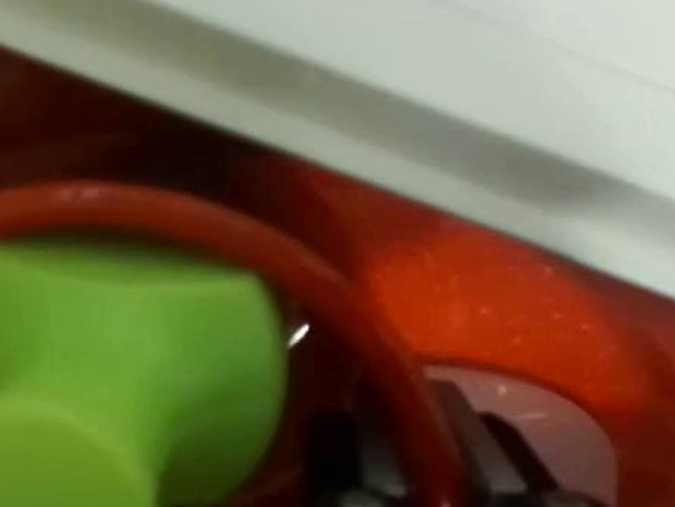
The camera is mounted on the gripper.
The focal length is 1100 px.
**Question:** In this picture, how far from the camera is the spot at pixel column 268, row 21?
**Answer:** Around 12.7 cm.

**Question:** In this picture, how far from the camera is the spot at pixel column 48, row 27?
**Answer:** Around 12.9 cm.

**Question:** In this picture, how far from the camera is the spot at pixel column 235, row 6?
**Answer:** Around 12.7 cm.

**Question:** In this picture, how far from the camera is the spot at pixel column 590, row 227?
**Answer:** Around 13.7 cm.

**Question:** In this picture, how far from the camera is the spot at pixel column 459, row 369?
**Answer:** Around 24.7 cm.

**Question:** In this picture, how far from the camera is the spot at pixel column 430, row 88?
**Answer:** Around 12.9 cm.

